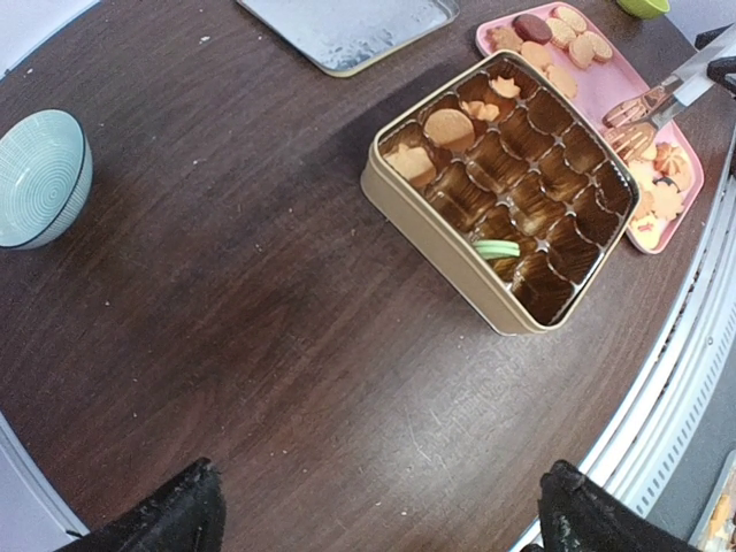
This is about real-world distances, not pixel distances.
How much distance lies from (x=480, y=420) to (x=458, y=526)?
90mm

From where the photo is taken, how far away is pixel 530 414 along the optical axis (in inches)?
11.40

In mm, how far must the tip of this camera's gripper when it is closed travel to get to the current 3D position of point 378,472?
187

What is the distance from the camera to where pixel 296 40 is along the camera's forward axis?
30.8 cm

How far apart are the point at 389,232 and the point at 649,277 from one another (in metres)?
0.281

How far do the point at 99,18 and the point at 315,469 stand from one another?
1.658 ft

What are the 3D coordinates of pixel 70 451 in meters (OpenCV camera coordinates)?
(-0.241, 0.128, 0.219)

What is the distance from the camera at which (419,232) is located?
0.897 feet

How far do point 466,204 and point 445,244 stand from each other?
1.60 inches

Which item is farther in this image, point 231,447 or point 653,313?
point 653,313

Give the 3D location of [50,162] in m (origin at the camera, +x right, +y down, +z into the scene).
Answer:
(-0.265, -0.101, 0.224)

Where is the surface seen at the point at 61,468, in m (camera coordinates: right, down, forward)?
(-0.252, 0.144, 0.214)

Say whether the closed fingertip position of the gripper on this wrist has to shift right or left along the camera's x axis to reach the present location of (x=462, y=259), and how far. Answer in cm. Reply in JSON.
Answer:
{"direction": "right", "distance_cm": 5.6}

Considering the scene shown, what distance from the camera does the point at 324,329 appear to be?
273mm

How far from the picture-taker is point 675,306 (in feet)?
1.117

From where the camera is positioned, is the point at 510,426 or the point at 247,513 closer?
the point at 247,513

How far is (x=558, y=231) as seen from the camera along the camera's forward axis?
0.913 feet

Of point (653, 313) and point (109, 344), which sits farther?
point (653, 313)

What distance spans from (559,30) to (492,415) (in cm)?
44.0

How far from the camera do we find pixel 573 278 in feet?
0.871

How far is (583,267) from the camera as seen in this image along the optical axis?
0.266 meters

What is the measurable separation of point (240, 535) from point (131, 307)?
18.8 cm

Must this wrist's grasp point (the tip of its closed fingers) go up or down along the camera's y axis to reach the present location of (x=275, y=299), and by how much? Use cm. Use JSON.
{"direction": "up", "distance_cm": 4.5}

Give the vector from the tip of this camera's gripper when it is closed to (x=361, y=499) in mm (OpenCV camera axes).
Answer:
(-13, 102, 163)

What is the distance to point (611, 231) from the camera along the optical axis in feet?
0.893
